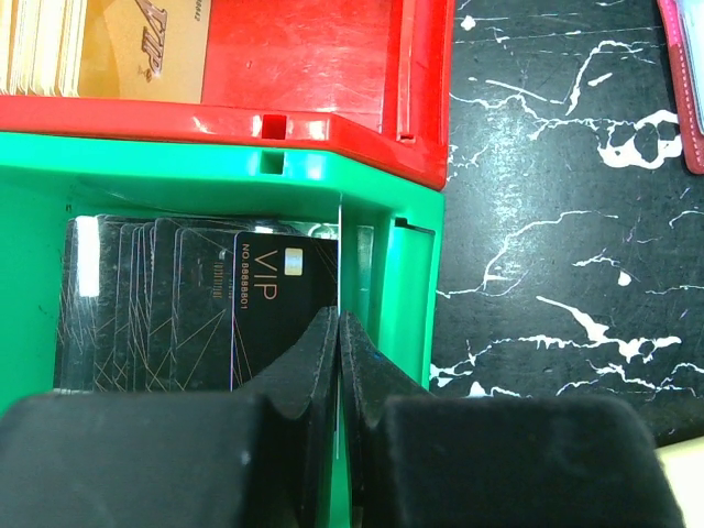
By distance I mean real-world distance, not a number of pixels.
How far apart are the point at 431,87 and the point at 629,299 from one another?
129mm

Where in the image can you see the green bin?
[406, 275]

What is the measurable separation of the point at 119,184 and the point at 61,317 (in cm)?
8.5

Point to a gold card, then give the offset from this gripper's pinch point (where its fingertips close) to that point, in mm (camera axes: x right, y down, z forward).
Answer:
(143,50), offset (-80, -107, 26)

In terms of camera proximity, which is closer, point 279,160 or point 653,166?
point 279,160

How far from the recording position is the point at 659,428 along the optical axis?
0.617ft

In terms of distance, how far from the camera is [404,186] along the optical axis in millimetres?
147

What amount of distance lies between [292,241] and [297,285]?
0.058ft

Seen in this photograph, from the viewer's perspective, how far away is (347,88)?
0.648ft

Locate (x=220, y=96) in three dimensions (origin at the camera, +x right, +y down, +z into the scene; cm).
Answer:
(-5.8, -8.0, 20.1)

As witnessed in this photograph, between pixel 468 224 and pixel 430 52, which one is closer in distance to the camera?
pixel 430 52

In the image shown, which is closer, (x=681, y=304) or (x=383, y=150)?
(x=383, y=150)

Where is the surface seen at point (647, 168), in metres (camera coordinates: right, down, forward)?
(0.136, -0.044, 0.191)

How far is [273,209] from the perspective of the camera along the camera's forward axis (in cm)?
16.7

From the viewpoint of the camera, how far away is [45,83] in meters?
0.152

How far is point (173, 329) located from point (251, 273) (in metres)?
0.044

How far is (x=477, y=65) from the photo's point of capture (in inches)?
7.76

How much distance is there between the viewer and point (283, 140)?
12.1 cm

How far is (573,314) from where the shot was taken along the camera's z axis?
0.192 metres
